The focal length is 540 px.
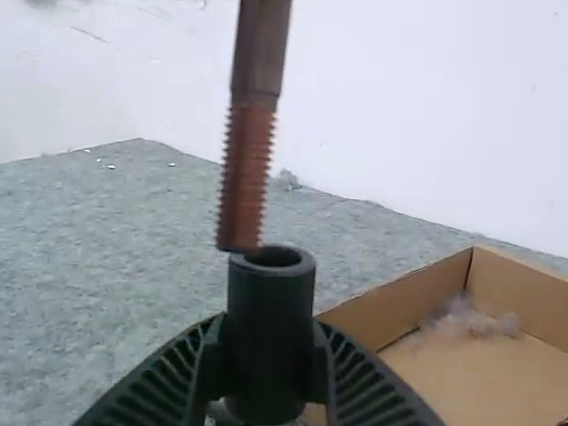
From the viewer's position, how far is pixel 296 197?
58.6 centimetres

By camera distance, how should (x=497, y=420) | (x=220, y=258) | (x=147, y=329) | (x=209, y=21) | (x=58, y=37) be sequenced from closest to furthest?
(x=497, y=420), (x=147, y=329), (x=220, y=258), (x=209, y=21), (x=58, y=37)

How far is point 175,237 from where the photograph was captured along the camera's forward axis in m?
0.456

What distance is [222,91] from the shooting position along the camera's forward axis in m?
0.665

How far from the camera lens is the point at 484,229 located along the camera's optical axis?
497mm

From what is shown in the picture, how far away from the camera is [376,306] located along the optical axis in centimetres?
31.0

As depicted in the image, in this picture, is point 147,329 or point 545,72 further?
point 545,72

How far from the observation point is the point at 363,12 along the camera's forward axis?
1.690ft

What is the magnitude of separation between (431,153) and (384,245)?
0.346ft

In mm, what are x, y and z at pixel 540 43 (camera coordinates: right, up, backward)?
(203, 134, -425)

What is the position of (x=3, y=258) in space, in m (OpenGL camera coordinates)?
(-0.204, -0.033, -0.400)

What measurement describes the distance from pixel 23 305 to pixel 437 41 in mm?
388

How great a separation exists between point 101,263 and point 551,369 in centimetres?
30.5

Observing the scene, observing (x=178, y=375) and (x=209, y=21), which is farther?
(x=209, y=21)

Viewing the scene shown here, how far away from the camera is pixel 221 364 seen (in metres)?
0.119

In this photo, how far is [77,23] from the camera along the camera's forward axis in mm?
813

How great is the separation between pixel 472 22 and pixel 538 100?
0.086m

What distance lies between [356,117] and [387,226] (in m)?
0.119

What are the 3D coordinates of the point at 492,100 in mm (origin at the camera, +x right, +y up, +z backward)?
(179, 97, -461)

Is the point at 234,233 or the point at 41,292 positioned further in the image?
the point at 41,292

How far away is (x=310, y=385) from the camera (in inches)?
4.82

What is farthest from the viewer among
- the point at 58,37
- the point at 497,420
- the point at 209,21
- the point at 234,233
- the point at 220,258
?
the point at 58,37

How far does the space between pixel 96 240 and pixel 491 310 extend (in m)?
0.301
